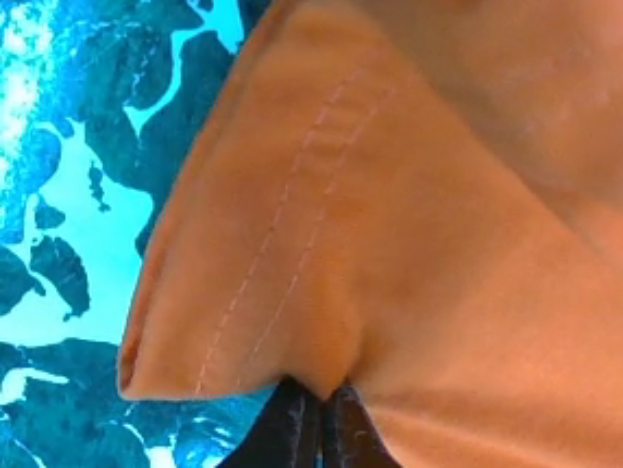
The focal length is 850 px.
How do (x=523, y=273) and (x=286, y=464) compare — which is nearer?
(x=286, y=464)

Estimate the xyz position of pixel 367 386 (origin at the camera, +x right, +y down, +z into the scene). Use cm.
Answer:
(0.9, 2.5, 14.0)

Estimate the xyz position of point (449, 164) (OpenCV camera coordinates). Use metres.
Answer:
(0.021, -0.010, 0.127)

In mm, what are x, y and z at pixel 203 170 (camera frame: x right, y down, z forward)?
(-16, -9, 126)

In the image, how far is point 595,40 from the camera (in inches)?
4.47

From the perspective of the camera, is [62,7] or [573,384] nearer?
[62,7]

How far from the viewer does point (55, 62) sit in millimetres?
121

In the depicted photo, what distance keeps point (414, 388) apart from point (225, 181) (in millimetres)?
46

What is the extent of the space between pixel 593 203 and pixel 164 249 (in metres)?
0.06

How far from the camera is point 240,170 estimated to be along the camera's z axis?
12.6 cm

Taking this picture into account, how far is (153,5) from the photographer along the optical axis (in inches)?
4.62

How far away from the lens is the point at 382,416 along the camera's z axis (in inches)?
5.58

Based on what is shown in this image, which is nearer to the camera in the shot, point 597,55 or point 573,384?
point 597,55

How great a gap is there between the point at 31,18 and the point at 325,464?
0.234ft

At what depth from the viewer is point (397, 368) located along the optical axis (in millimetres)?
138

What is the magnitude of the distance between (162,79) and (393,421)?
0.07 metres

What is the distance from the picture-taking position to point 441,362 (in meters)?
0.14

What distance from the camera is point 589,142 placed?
4.66 inches

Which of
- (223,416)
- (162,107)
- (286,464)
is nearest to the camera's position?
(286,464)

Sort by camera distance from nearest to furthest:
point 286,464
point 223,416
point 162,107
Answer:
point 286,464 → point 162,107 → point 223,416

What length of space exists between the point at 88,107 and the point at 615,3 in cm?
7.4

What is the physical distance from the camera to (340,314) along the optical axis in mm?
136

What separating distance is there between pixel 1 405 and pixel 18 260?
0.03 metres
